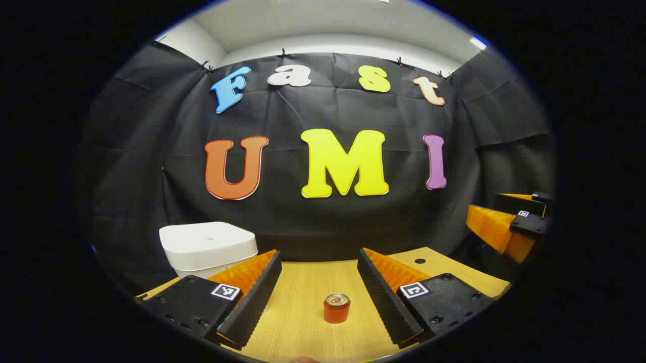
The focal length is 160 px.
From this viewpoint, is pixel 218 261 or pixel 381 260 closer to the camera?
pixel 381 260

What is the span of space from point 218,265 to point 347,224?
48.5 cm

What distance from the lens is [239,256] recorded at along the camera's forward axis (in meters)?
0.255

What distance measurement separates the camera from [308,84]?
0.638 metres

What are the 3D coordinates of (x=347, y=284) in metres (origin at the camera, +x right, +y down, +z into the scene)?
(0.089, 0.396, 0.474)

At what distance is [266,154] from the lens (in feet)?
1.987

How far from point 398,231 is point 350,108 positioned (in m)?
0.653

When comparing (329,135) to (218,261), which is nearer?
(218,261)

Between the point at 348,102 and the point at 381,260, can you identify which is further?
the point at 348,102

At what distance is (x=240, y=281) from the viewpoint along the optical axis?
7.7cm

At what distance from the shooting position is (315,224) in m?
0.598

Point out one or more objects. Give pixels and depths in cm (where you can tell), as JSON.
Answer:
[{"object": "wooden table", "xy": [297, 322]}, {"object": "orange pop can", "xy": [337, 308], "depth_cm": 25.3}, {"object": "white garbage bin", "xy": [207, 247]}]

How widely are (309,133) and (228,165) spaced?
37.3 cm

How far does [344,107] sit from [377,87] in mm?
260

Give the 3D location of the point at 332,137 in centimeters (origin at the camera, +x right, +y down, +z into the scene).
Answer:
(3.9, -22.2, 61.5)

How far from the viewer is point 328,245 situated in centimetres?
60.5

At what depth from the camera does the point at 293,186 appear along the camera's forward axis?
60.0 cm

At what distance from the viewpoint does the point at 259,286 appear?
7.6cm
